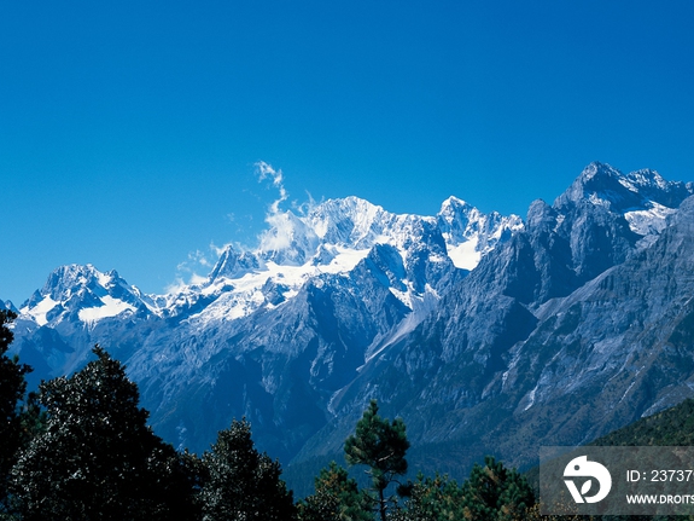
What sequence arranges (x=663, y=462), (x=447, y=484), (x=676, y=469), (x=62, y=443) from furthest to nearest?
(x=447, y=484)
(x=663, y=462)
(x=676, y=469)
(x=62, y=443)

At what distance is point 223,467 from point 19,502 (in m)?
20.1

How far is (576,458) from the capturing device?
155ft

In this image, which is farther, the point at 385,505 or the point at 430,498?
the point at 430,498

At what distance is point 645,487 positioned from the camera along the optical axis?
1975 inches

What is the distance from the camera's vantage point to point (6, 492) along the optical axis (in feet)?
93.0

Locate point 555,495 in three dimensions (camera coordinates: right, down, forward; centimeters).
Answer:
(1636, 1837, 4634)

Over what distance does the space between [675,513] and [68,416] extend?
3582 centimetres

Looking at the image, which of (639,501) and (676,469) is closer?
(676,469)

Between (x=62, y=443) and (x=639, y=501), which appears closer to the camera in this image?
(x=62, y=443)

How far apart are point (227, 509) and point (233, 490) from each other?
1.77 m

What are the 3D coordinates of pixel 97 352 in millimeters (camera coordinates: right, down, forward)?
(-12389, 4565, 29563)

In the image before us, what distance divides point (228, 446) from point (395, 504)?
1666cm

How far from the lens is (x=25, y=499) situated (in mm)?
26764

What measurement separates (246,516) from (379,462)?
11394mm

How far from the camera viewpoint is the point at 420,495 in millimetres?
68783

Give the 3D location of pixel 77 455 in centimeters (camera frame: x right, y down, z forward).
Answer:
(-1180, 853, 2603)

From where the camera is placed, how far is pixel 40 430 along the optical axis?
29215 millimetres

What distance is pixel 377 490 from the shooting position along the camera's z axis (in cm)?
4890

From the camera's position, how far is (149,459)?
3047cm

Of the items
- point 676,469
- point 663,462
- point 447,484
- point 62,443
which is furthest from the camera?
point 447,484

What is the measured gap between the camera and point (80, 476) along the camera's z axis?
84.1 ft

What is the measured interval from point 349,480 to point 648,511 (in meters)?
28.9
